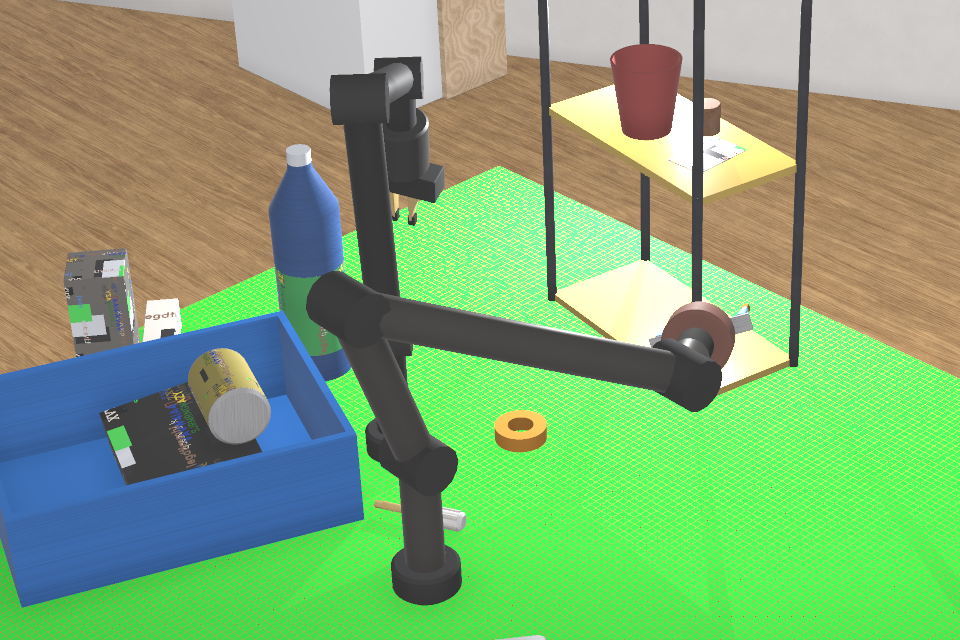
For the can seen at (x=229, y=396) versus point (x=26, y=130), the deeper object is point (x=26, y=130).
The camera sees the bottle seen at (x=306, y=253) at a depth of 263 cm.
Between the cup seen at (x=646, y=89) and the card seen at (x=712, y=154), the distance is 11 cm.
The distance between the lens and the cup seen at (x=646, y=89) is 259 cm.
